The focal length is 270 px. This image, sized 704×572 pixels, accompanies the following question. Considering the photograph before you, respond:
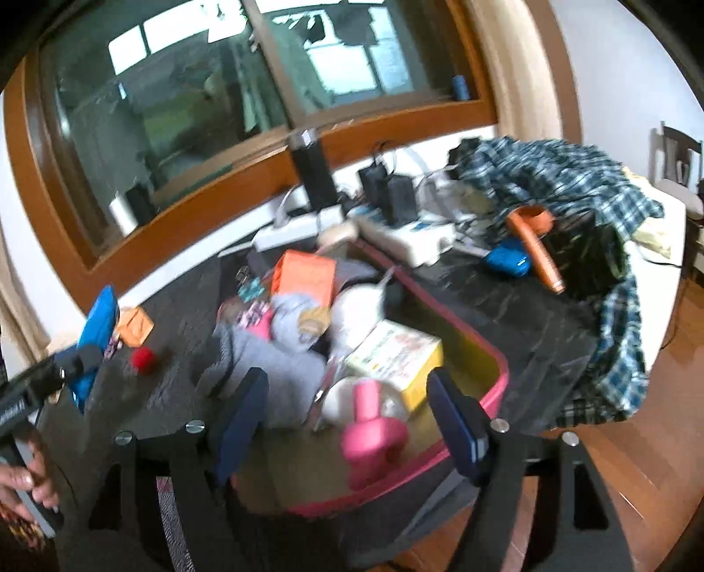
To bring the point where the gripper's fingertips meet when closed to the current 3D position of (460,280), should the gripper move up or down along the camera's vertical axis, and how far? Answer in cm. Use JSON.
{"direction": "up", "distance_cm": 5.8}

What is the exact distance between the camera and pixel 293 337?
0.658 feet

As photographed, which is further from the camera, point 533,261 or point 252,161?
point 252,161

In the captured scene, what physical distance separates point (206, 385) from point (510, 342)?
0.793ft

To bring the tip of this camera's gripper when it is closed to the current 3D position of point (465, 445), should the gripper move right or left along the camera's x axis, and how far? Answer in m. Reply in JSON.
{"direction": "right", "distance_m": 0.035}

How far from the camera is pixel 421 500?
0.14 meters

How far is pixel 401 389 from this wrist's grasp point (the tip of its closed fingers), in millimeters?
46

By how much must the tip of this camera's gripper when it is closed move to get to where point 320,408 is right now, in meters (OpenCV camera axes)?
(-0.019, 0.037, 0.045)

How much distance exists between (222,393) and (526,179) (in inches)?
18.68

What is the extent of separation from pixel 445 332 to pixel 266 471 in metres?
0.17

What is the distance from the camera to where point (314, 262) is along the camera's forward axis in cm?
26.3

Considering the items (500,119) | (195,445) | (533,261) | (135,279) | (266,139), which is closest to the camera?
(195,445)

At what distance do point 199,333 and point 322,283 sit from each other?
22.8 cm

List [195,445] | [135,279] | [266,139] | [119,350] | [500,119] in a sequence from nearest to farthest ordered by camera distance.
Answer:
[195,445] < [119,350] < [135,279] < [266,139] < [500,119]

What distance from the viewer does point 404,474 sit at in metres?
0.11

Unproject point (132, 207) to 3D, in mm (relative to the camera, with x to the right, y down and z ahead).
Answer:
(-521, -227, 477)

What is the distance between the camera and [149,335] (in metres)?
0.42

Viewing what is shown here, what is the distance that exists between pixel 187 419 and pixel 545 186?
0.56 metres

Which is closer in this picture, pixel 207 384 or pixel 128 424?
pixel 207 384

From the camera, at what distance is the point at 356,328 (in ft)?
0.65

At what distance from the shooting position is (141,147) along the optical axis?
0.60 m

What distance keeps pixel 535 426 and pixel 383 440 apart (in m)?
0.12

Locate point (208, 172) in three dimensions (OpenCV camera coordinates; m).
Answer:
(-0.380, -0.353, 0.616)

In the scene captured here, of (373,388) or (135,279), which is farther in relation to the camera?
(135,279)

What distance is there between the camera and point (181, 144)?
0.67 meters

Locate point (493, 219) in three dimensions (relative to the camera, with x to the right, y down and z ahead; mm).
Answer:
(228, -125, 362)

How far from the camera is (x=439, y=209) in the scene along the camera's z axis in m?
0.47
